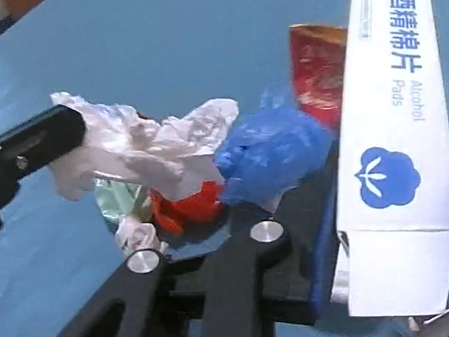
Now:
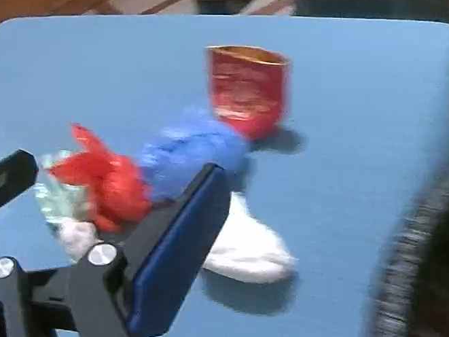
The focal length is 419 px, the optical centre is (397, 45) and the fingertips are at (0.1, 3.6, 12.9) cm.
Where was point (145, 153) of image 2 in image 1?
[218, 150]
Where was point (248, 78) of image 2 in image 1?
[334, 62]
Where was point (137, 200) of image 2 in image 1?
[210, 202]
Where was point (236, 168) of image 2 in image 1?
[323, 166]
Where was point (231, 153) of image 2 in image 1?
[319, 151]
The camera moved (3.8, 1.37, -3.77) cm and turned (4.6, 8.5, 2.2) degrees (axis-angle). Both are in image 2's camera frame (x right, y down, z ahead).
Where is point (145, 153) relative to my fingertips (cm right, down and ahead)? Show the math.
Same point in image 1: (218, 150)
Lens distortion: too large to triangulate
Depth: about 26.8 cm
Right of the camera: about -19.1 cm
Down from the camera: about 8.2 cm
From the fingertips = (right, down, depth) - fingertips = (-19.1, 8.2, 26.8) - (0.1, 3.6, 12.9) = (-19.2, 4.6, 13.9) cm
Is that point where the fingertips would close? no
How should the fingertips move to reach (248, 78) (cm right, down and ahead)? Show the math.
Same point in image 1: (334, 62)
Lens distortion: too large to triangulate
Depth: about 35.8 cm
Right of the camera: about -13.3 cm
Down from the camera: about 3.0 cm
From the fingertips = (right, down, depth) - fingertips = (-13.3, 3.0, 35.8) - (0.1, 3.6, 12.9) = (-13.4, -0.6, 22.9) cm
Is that point where the fingertips would close? no
